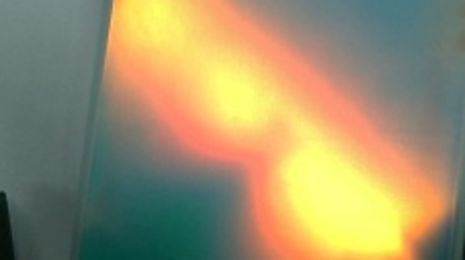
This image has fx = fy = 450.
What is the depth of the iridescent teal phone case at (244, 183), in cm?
8.5
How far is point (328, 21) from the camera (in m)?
0.09
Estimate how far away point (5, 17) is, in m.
0.10
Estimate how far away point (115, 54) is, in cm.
9.3
